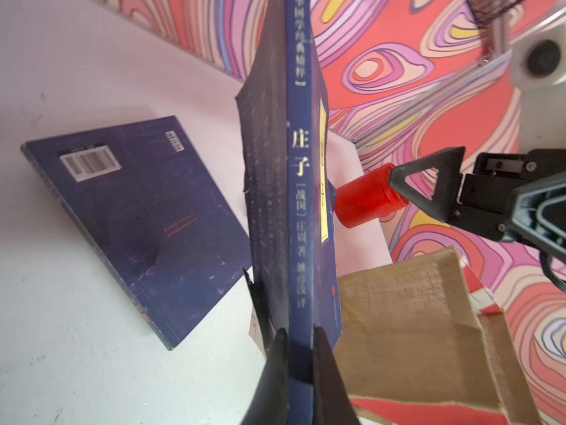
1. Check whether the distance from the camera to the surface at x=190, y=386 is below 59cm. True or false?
true
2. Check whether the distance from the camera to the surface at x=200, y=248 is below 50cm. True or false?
true
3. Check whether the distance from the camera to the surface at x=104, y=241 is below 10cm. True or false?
false
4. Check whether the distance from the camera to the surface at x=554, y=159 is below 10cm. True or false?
false
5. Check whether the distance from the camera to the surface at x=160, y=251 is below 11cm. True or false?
false
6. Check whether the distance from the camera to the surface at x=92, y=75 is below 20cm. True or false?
false
